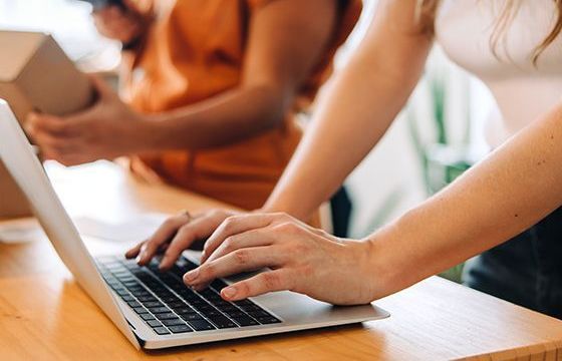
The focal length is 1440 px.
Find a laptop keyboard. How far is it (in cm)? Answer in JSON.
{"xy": [177, 299], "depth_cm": 126.6}
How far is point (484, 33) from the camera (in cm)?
144.7
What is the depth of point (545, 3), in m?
1.392
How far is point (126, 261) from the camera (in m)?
1.402
